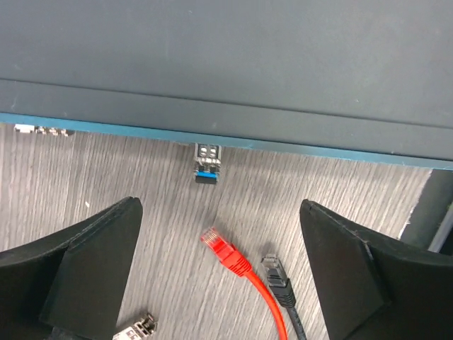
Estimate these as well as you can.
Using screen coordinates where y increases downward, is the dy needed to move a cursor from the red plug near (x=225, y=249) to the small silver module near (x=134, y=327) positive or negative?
positive
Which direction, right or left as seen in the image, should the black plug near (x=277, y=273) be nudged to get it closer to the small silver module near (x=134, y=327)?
left
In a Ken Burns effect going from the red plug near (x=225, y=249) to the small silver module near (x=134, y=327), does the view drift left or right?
left
